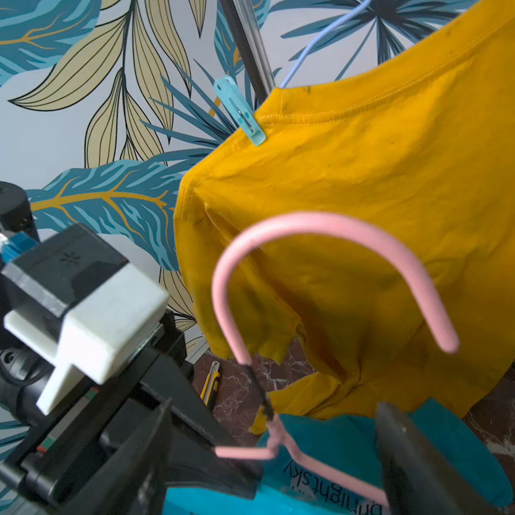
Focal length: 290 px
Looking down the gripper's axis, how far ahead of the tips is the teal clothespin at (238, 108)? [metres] 0.194
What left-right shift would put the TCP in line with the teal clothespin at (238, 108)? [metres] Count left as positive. 0.030
